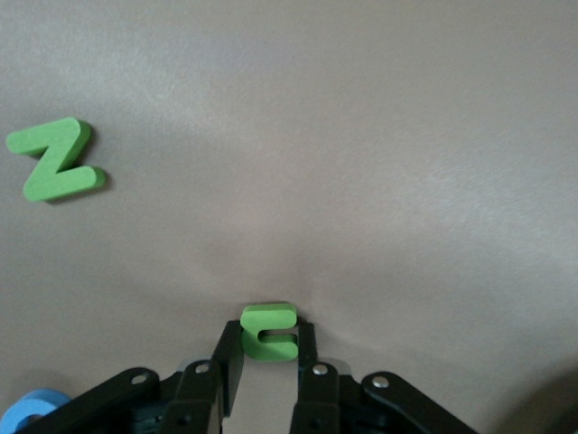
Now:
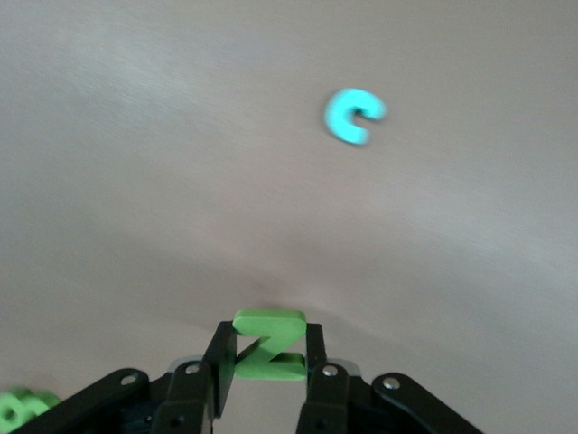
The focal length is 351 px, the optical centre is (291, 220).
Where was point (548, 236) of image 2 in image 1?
[507, 46]
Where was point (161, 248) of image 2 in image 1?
[26, 92]
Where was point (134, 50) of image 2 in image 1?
out of view
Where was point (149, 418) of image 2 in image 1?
on the gripper
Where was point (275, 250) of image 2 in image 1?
[167, 86]
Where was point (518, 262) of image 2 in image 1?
[473, 83]
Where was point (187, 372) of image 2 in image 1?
on the gripper
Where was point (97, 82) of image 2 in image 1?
out of view
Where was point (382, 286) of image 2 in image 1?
[303, 123]
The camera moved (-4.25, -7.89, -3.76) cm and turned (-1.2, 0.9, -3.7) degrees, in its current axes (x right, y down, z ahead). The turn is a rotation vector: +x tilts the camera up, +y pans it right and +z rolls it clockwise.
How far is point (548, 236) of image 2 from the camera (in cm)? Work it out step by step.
Match in image 1: (507, 46)
Lens distortion: small
Without the rotation = (507, 46) rotated by (1.2, -0.9, 3.7) degrees = (513, 53)
Shift in y = 53 − 236 = -183 px
Pixels from centre = 53 − 220 = -167 px
Depth = (focal length × move down − pixels from centre × move ahead) ÷ shift = (351 × (-7.89) − (-167) × (-3.76)) ÷ (-183) = (-2769.39 − 627.92) ÷ (-183) = -3397.31 ÷ (-183) = 18.6 cm
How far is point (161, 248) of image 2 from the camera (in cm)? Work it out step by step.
Match in image 1: (26, 92)
Lens distortion: small
Without the rotation = (26, 92) rotated by (1.2, -0.9, 3.7) degrees = (24, 65)
Shift in y = 65 − 248 = -183 px
Pixels from centre = 65 − 220 = -155 px
Depth = (focal length × move down − pixels from centre × move ahead) ÷ shift = (351 × (-7.89) − (-155) × (-3.76)) ÷ (-183) = (-2769.39 − 582.8) ÷ (-183) = -3352.19 ÷ (-183) = 18.3 cm
